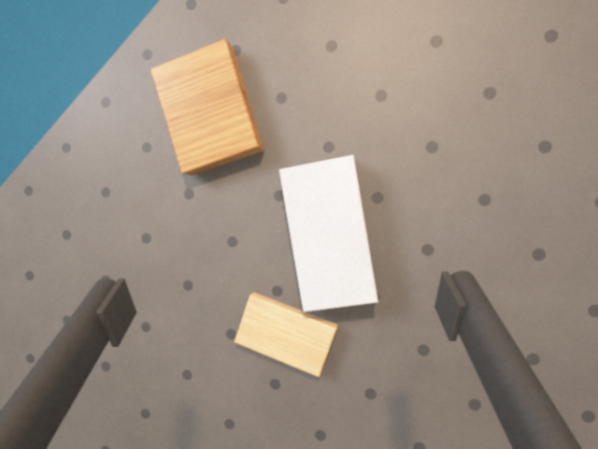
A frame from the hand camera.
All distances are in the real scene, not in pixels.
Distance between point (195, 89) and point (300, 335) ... 0.180 metres
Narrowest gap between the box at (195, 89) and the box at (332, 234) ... 0.022 metres
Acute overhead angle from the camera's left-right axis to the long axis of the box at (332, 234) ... 80°
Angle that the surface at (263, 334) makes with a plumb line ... 90°
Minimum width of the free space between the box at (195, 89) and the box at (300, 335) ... 0.093 metres
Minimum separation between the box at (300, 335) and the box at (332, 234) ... 0.006 metres
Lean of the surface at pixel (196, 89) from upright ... 90°
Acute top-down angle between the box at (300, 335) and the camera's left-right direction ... 19°
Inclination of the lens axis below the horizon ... 81°
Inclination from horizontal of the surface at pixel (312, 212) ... 0°
